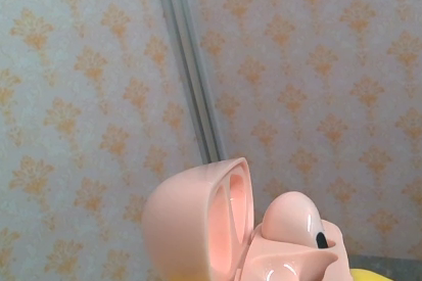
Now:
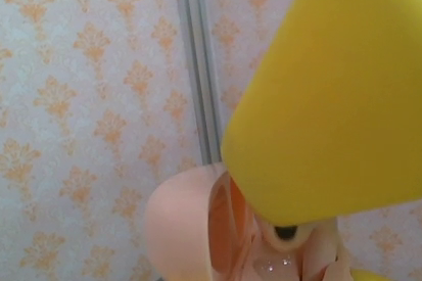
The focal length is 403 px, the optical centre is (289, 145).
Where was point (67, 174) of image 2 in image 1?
[79, 185]
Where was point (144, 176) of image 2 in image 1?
[150, 183]
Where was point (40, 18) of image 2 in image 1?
[42, 46]
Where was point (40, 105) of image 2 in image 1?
[49, 124]
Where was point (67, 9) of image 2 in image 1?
[66, 36]
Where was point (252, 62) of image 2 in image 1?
[240, 68]
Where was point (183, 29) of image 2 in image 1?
[173, 44]
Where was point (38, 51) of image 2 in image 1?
[43, 76]
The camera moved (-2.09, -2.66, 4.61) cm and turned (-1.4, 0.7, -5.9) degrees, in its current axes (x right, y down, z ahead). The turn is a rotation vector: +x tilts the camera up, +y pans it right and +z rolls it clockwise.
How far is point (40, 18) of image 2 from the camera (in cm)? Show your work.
Match in image 1: (42, 46)
Lens distortion: small
With the camera's turn undone = (42, 46) rotated by (1.4, -0.7, 5.9) degrees = (46, 9)
Disparity in y = 9 - 18 = -9 px, too small to triangulate
Depth ≈ 49.0 cm
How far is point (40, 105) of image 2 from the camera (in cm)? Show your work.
Match in image 1: (49, 124)
Lens distortion: small
With the camera's turn undone = (49, 124) rotated by (1.4, -0.7, 5.9) degrees = (46, 89)
Disparity in y = 89 - 105 = -16 px
Pixels from centre = 89 - 145 = -56 px
Depth = (focal length · move down - pixels from centre · move ahead) / disparity = (403 · (-2.66) - (-56) · 4.61) / (-16) = (-1071.98 - (-258.16)) / (-16) = -813.82 / (-16) = 50.9 cm
